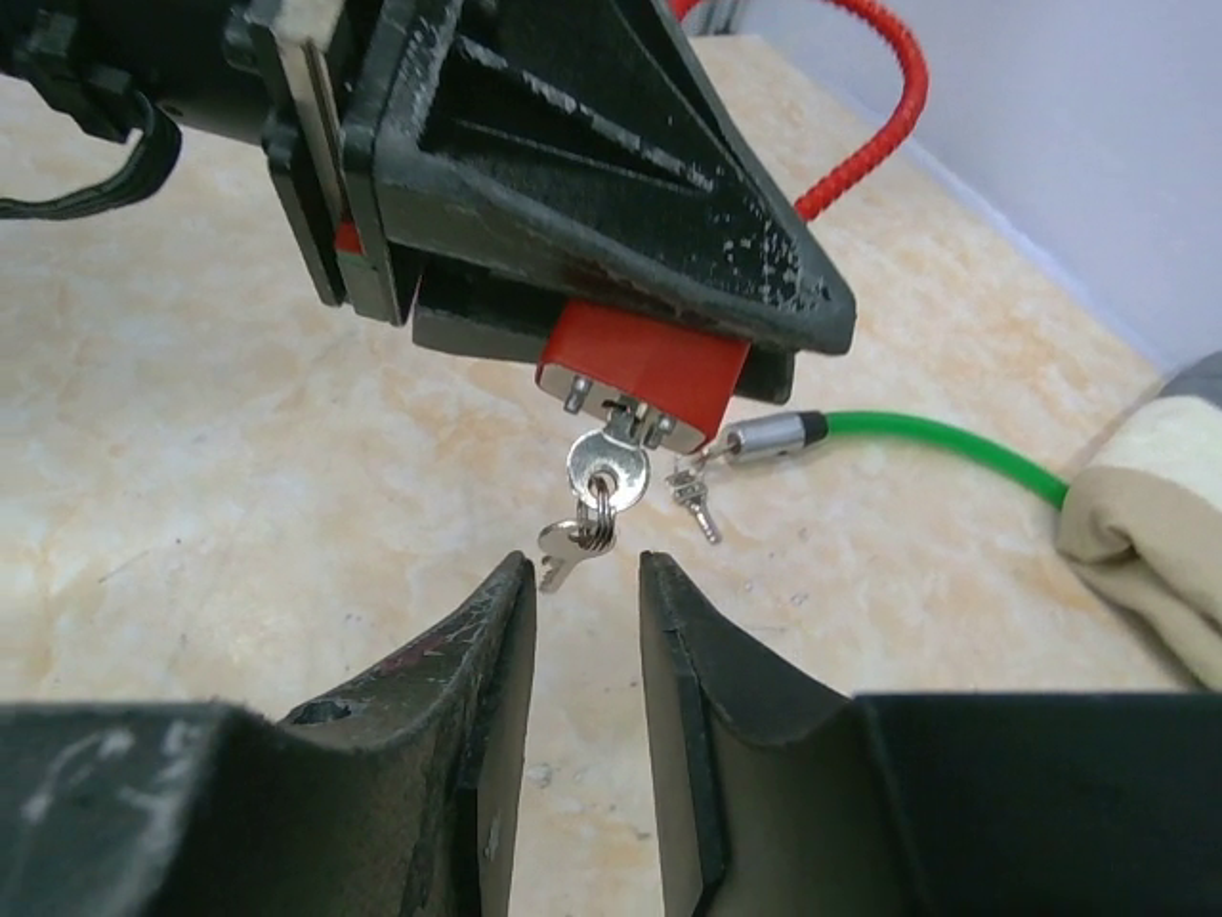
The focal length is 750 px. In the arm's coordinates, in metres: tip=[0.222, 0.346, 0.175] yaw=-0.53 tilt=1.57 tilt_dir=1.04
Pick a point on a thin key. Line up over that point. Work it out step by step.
Thin key: at (562, 539)
Where the gripper would land: (592, 566)
Offset right in the image ~ -0.008 m
Offset up in the image ~ -0.001 m
Image right, in the arm's axes = (cos(yaw), sin(yaw)) = (cos(-0.53), sin(-0.53)) = (0.863, -0.506)
Image up, in the arm's axes = (-sin(yaw), cos(yaw)) = (0.506, 0.863)
Move = offset right * image right + offset up * image up = -0.008 * (0.863, -0.506) + (-0.001) * (0.506, 0.863) = (-0.007, 0.003) m
Goal = tip + move = (0.222, 0.346) + (-0.007, 0.003) = (0.215, 0.349) m
Distance to move = sqrt((-0.007)**2 + 0.003**2) = 0.008 m
Lined up to begin with (within 0.02 m)? 0.008 < 0.02, so yes
